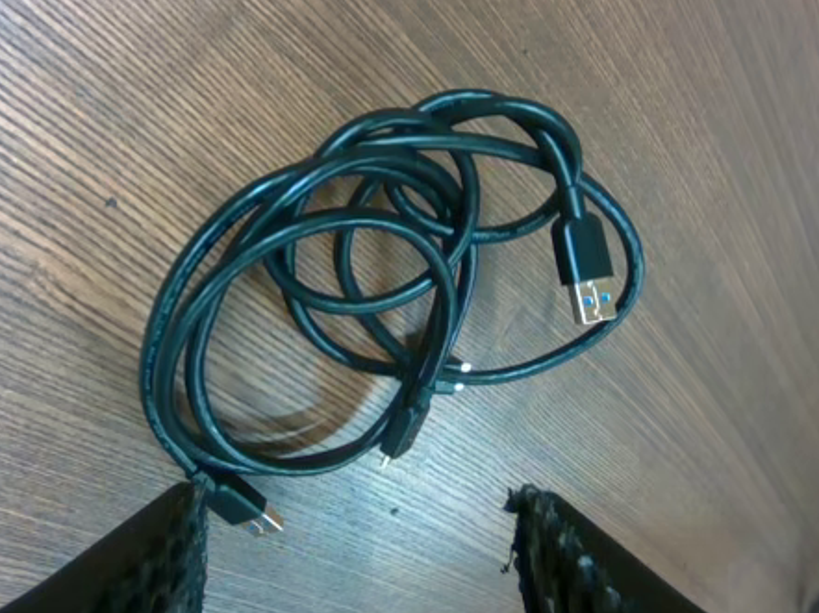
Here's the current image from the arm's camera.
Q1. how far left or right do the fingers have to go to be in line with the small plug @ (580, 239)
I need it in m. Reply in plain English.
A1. From here, 0.061 metres to the right.

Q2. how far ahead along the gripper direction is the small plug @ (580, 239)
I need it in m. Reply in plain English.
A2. 0.094 metres forward.

